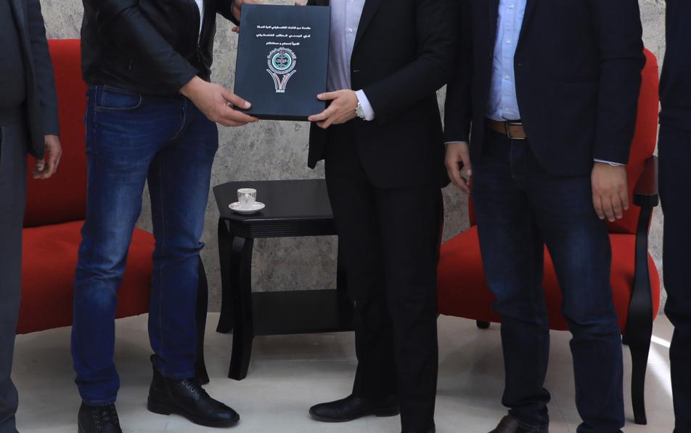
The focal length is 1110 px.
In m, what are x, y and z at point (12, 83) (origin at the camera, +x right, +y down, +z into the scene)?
(-0.90, -0.36, 3.01)

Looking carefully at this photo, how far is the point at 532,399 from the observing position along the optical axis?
338 centimetres

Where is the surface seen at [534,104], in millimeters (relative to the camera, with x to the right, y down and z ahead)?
(508, -301, 2956)

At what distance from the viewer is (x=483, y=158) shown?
3172 millimetres

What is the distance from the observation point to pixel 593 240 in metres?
3.05

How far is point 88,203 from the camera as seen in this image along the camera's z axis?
3.38 meters

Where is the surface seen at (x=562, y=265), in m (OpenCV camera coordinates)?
(0.60, 0.14, 3.10)

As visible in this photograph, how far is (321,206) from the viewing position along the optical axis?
13.4 feet

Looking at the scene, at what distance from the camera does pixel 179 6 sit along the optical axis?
3.28m

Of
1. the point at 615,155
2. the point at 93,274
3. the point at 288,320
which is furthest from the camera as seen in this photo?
the point at 288,320

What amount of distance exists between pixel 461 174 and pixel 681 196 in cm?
64

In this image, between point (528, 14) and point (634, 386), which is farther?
point (634, 386)

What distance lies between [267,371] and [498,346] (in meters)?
0.93

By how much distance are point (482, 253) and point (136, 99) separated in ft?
3.65

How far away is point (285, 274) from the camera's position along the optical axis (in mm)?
4843

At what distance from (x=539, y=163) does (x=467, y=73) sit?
36 centimetres

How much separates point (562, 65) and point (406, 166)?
0.54 meters

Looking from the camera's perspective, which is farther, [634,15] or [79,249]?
[79,249]

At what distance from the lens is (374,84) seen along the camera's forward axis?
3120 millimetres

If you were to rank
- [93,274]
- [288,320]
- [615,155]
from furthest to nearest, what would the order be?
[288,320] > [93,274] > [615,155]

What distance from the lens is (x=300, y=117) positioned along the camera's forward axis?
3.17 m

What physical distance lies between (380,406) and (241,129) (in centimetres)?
149
